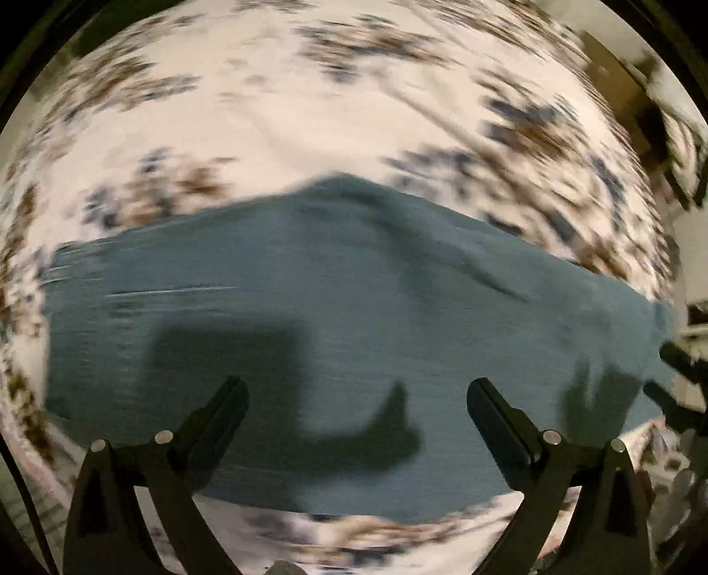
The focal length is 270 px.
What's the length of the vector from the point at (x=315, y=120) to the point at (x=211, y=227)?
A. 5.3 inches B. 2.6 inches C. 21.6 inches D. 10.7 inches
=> A
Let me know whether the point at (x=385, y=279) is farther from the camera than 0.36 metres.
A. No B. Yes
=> A
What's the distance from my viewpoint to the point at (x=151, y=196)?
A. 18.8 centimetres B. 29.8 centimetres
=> A
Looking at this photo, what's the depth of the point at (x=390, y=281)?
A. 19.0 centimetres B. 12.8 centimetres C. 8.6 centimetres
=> A
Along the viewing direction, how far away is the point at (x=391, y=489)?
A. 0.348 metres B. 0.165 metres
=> B
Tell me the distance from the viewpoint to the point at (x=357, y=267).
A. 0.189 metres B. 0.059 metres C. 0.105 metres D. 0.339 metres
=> A
